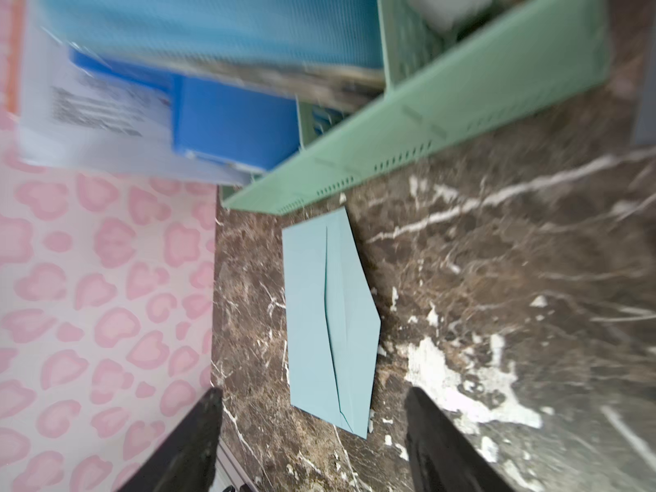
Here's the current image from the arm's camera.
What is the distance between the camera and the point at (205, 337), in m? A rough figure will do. 0.61 m
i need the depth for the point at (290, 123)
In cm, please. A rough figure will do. 25 cm
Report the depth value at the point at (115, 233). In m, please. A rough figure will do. 0.49 m
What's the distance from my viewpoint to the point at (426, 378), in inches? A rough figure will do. 9 in
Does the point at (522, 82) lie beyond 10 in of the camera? nope
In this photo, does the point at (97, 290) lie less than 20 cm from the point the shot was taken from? nope
